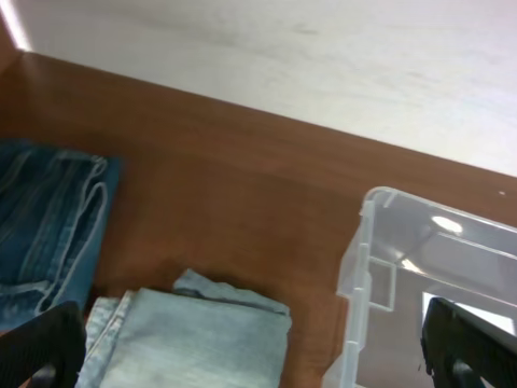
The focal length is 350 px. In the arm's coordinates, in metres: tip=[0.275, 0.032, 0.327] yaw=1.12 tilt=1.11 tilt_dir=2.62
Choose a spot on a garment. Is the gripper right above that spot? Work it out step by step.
Garment: at (9, 231)
Spot straight below the gripper: below the image
Gap right in the image ≈ -0.250 m
Gap up in the image ≈ 0.178 m
Image right, in the arm's axes = (cos(yaw), sin(yaw)) = (cos(1.12), sin(1.12)) = (0.436, 0.900)
Image up, in the arm's axes = (-sin(yaw), cos(yaw)) = (-0.900, 0.436)
Move = gap right × image right + gap up × image up = -0.250 × (0.436, 0.900) + 0.178 × (-0.900, 0.436) = (-0.269, -0.147) m
Target = tip + move = (0.275, 0.032) + (-0.269, -0.147) = (0.006, -0.115) m
Distance to move = √((-0.269)² + (-0.147)²) = 0.307 m
Lined up (within 0.02 m)? 0.307 ≥ 0.02, so no
